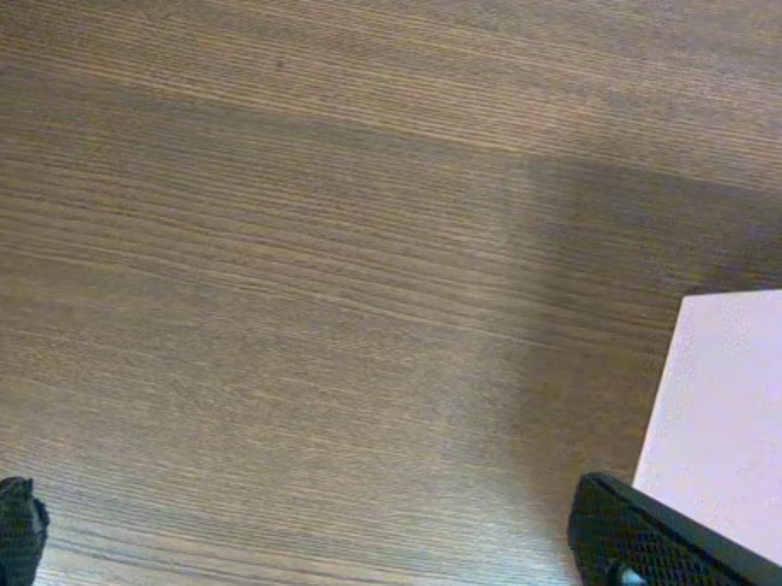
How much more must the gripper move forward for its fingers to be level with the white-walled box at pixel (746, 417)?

About 11.5 cm.

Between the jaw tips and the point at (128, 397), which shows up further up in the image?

The point at (128, 397).

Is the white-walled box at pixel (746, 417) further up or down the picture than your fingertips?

Up.

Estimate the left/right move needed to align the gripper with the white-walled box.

18.1 cm right.

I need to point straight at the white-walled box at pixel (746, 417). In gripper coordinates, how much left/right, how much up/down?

18.1 cm right, 6.9 cm down.

